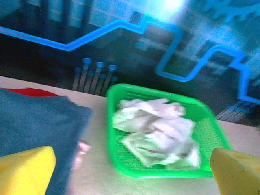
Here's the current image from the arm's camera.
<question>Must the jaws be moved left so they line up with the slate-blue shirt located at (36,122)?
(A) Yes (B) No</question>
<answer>A</answer>
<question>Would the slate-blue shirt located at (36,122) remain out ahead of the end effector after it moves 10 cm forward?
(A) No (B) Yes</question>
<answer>B</answer>
